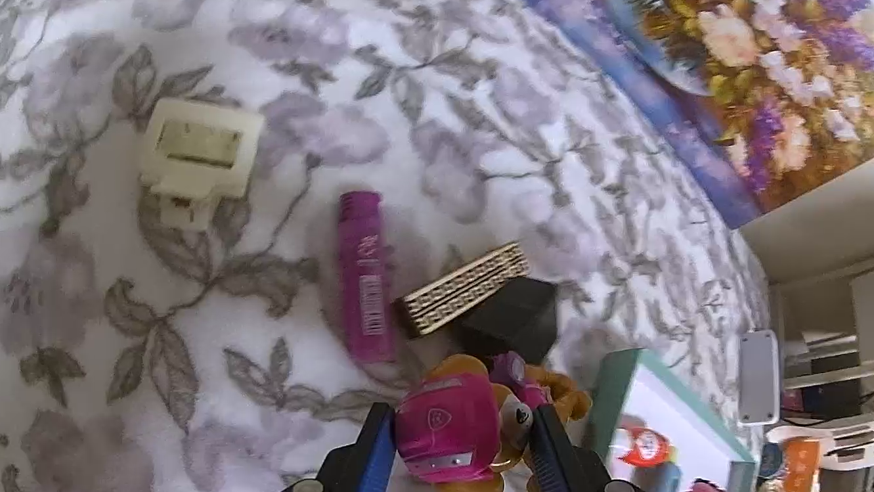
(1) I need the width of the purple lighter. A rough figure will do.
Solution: 21 millimeters.
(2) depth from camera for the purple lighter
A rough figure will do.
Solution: 177 millimeters.
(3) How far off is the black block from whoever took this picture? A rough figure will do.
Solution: 180 millimeters.
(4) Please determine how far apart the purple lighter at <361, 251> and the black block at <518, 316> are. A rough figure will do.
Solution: 77 millimeters.
